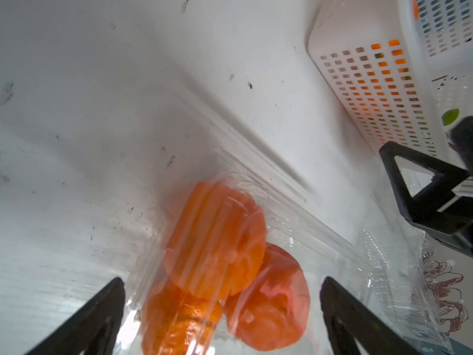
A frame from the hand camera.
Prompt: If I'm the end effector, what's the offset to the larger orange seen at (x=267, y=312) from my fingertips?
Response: 3.0cm right, then 4.8cm down, then 1.6cm forward

